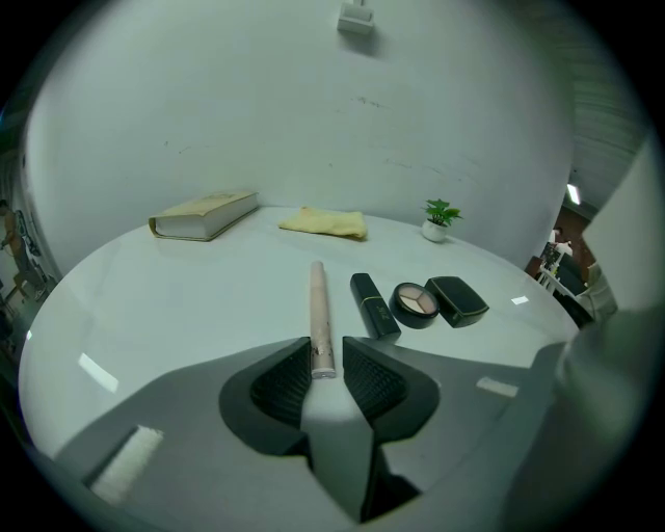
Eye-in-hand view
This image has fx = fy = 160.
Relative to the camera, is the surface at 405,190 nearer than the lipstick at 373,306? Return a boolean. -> false
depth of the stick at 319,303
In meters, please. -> 0.134 meters
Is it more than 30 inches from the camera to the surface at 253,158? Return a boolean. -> false
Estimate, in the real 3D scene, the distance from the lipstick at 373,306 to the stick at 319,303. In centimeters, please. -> 4.6 centimeters
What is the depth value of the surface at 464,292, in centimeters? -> 15.4 centimeters
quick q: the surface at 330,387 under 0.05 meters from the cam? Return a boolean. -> false
